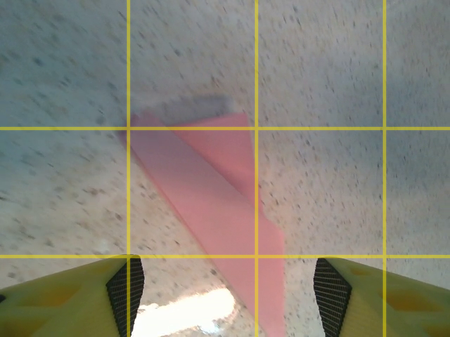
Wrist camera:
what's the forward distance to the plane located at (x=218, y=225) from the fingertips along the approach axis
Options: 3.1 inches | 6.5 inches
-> 3.1 inches
